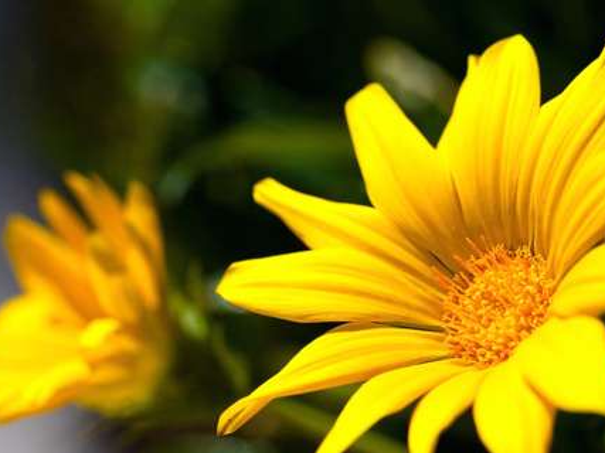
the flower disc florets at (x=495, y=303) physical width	18 mm
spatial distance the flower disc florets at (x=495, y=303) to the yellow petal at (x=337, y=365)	31 mm
